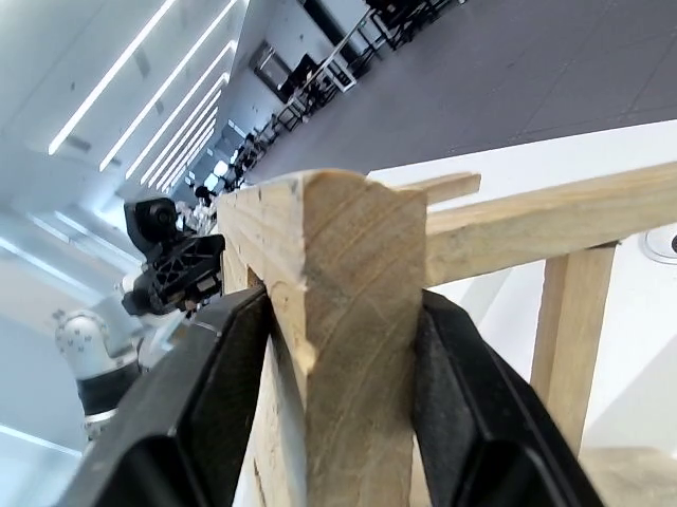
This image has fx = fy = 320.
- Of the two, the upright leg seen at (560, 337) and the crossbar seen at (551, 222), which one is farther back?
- the upright leg
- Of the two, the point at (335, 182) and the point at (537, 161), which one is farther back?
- the point at (537, 161)
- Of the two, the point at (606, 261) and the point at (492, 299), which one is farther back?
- the point at (492, 299)
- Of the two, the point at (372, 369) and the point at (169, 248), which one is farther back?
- the point at (169, 248)
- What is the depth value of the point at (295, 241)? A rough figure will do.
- 7 centimetres
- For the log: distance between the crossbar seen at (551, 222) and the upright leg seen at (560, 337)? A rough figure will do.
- 6 centimetres
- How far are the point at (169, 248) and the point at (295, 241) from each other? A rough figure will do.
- 28 centimetres
